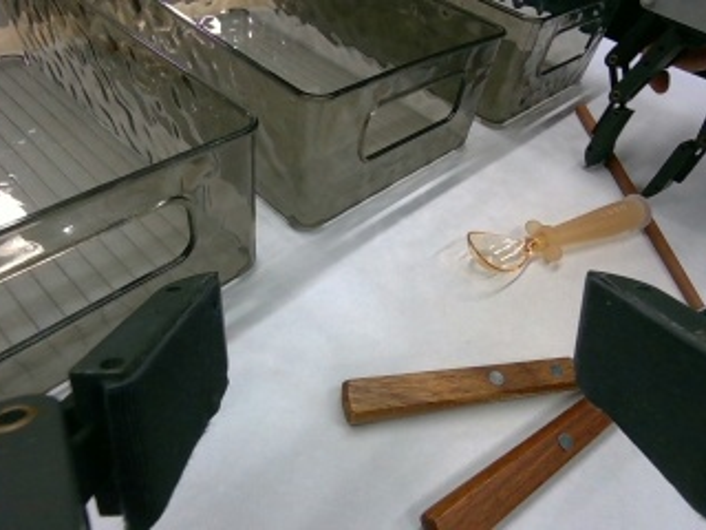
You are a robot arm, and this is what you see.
Query: From this vantage point, how far off is the spot at x=285, y=361?
(1) 78.6 centimeters
(2) 39.3 centimeters
(3) 19.7 centimeters
Result: (3)
Query: Less than 10 centimeters between the lens and the spot at x=546, y=321?
(1) Yes
(2) No
Result: (2)
Query: Give me the range from the camera to the spot at x=82, y=391.
(1) 1.9 centimeters
(2) 3.5 centimeters
(3) 12.0 centimeters
(4) 6.5 centimeters
Result: (4)
Query: Distance, the spot at x=285, y=361 to the spot at x=702, y=129?
(1) 12.8 centimeters
(2) 27.2 centimeters
Result: (2)
Query: Depth estimate for the spot at x=206, y=126, please.
(1) 13.8 centimeters
(2) 20.3 centimeters
Result: (2)
Query: Where along the depth axis is the spot at x=159, y=266, counting from the camera?
(1) 18.0 centimeters
(2) 31.8 centimeters
(3) 10.2 centimeters
Result: (1)
